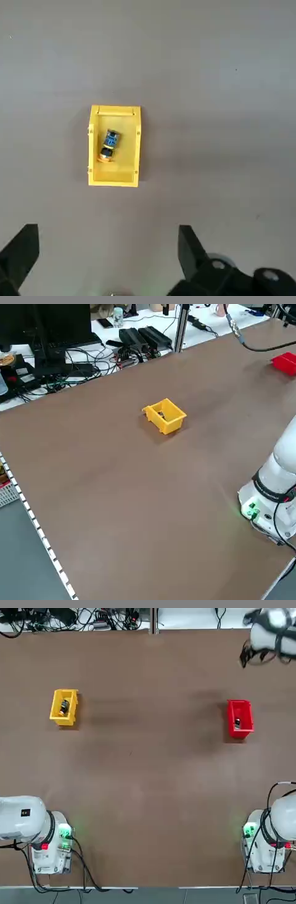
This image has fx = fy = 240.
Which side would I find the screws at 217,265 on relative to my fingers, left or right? I'm going with right.
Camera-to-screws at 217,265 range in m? 0.095 m.
